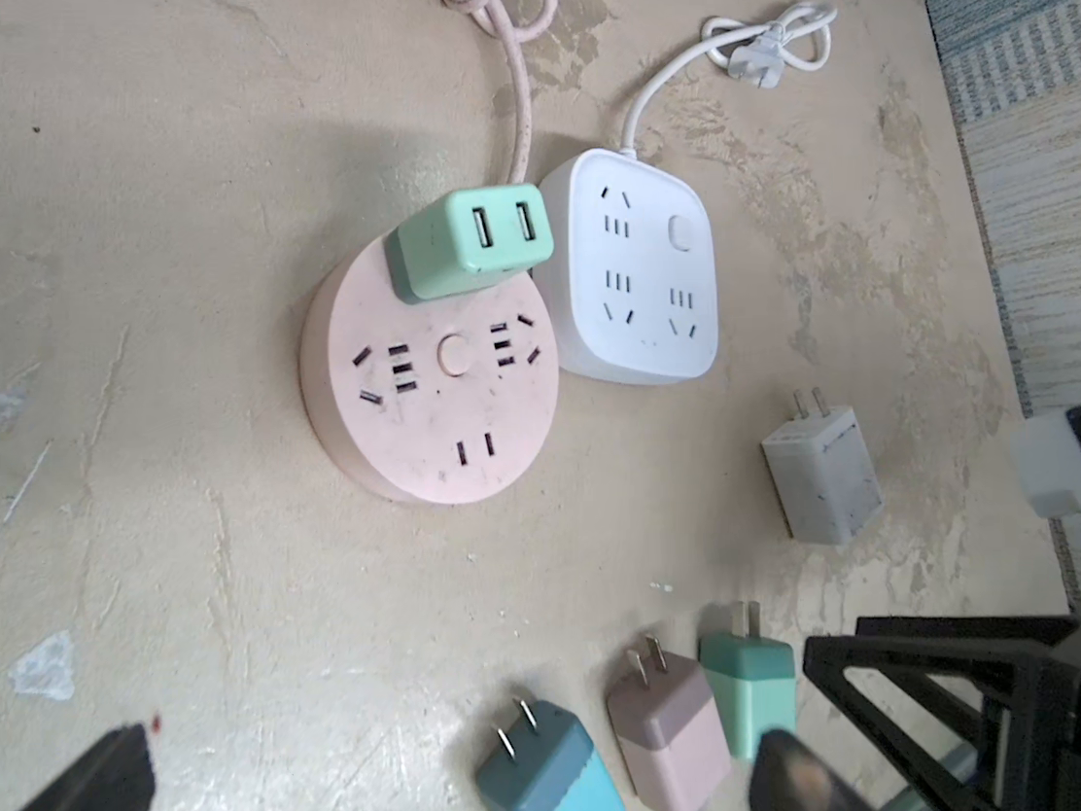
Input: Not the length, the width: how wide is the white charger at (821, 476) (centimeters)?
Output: 5.9
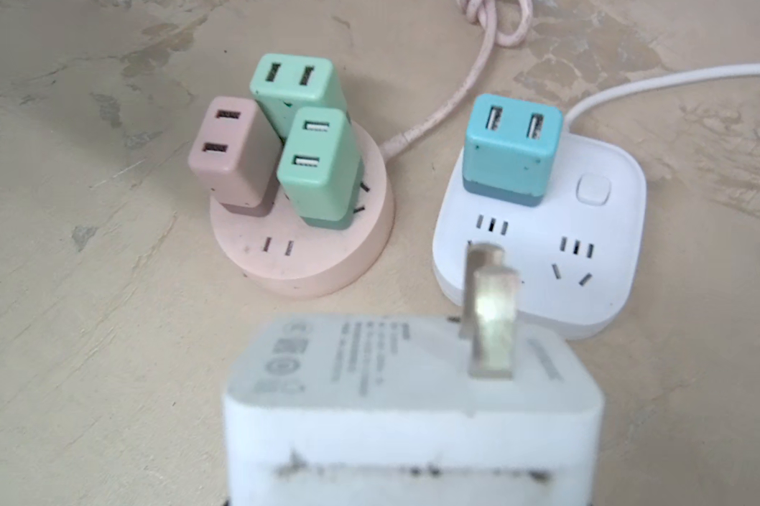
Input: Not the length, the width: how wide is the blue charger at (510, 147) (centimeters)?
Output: 3.9
